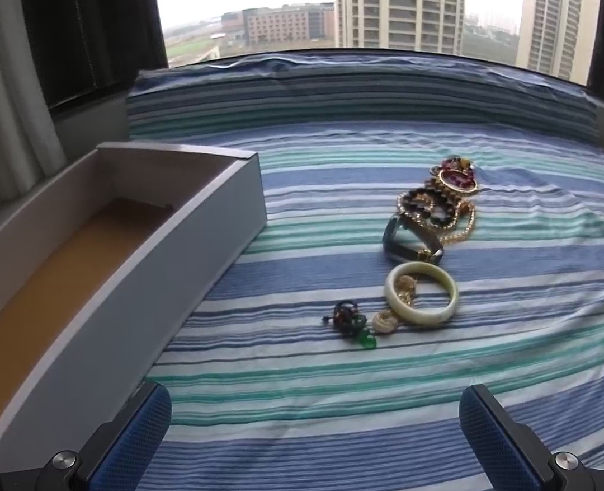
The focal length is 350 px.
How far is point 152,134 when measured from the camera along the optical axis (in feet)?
2.282

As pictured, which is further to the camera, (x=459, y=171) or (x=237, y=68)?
(x=237, y=68)

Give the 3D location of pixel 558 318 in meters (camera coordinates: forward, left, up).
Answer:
(0.292, -0.279, -0.071)

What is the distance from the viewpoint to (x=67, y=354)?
0.197 metres

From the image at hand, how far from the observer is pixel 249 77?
65.9cm

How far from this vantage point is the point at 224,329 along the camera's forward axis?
1.046 ft

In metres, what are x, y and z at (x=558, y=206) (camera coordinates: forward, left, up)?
(0.444, -0.412, 0.076)

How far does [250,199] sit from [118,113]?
546 millimetres

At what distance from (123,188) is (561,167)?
82.4cm

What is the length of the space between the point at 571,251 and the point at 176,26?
964 millimetres

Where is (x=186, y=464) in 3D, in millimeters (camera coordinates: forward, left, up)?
(218, 93, -167)

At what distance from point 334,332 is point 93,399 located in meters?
0.224

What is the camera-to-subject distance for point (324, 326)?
31.4 centimetres

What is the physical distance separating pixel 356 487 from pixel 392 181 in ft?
1.362

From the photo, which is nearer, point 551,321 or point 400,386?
point 400,386

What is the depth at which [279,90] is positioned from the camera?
672 millimetres

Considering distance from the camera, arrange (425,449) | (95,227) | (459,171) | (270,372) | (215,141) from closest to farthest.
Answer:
(425,449) → (270,372) → (95,227) → (459,171) → (215,141)

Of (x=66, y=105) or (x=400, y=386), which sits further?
(x=66, y=105)

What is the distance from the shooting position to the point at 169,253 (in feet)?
0.937

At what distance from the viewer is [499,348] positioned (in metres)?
0.274

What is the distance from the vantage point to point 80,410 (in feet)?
0.692

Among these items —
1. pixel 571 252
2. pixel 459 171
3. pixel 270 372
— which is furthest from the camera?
pixel 459 171

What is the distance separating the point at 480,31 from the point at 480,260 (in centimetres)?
74.7
